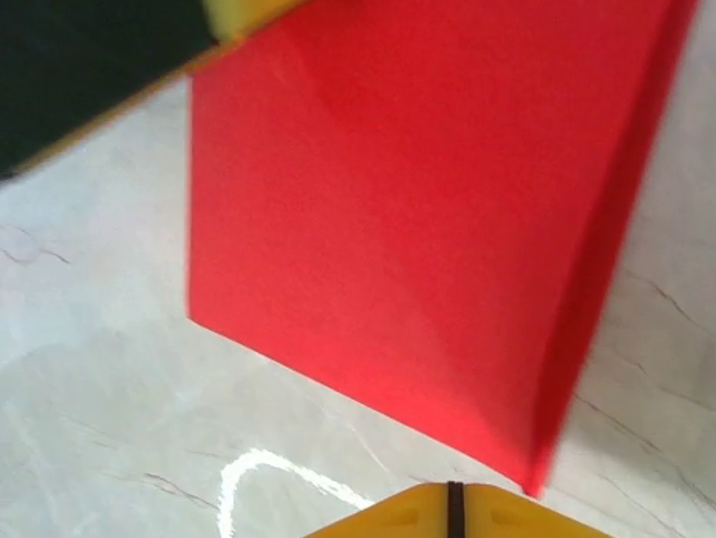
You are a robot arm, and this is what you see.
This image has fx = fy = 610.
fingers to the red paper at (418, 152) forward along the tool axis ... 1.5 inches
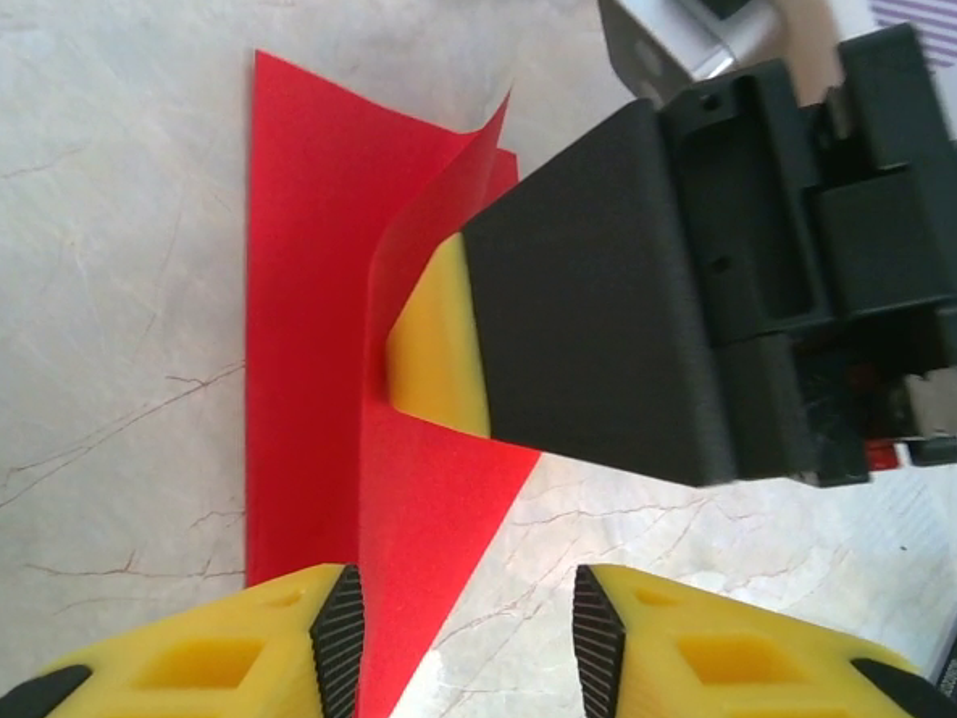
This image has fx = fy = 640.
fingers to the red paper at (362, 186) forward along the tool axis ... 4.3 inches
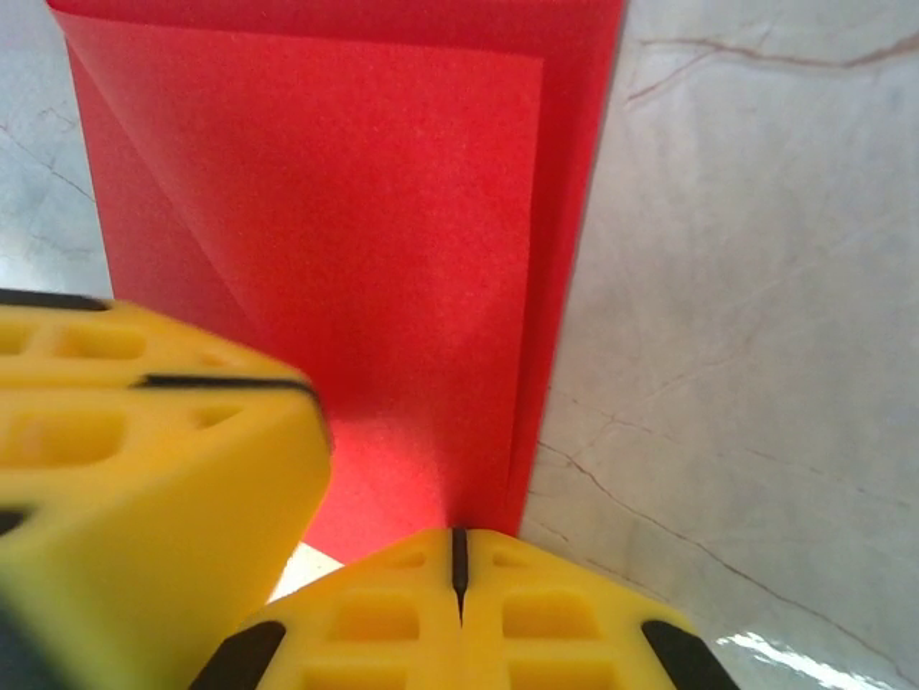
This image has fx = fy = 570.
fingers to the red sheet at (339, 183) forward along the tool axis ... 0.3 inches
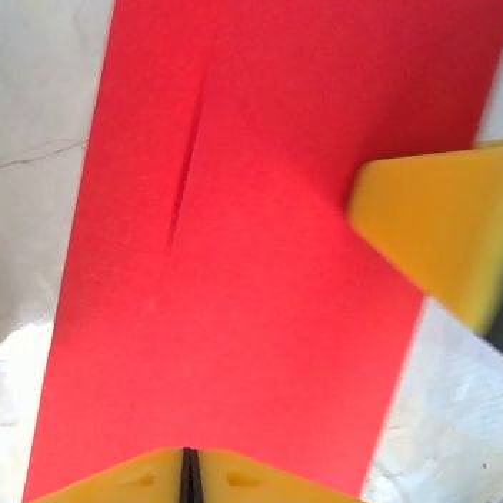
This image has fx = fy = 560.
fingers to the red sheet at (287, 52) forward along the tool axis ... 2.3 inches
